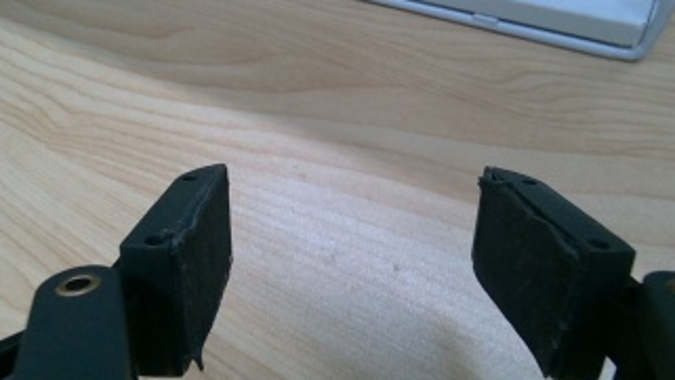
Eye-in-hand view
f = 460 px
How far is pixel (617, 217) from me, looking through this camera? Measure in cm. Answer in JSON.
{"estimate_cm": 14.0}
So how far is pixel (589, 276) from pixel (257, 135)? Measure in cm. Answer in JSON.
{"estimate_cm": 12.5}
Please tell me the depth of pixel (232, 364) as seen from the camera. Measure in cm. Answer in JSON.
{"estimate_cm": 12.4}
Figure out whether pixel (188, 127) or pixel (573, 288) is nearer the camera. Answer in JSON.
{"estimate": "pixel (573, 288)"}
Calculate the distance from pixel (232, 364) to pixel (249, 328). Measure in cm. Answer in JSON.
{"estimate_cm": 1.0}
how far is it pixel (573, 288) to pixel (188, 127)
Measure in cm. Answer in JSON.
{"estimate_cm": 14.6}
Need depth of pixel (589, 276) from the camera. Measure in cm. Answer in JSON.
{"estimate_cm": 7.1}
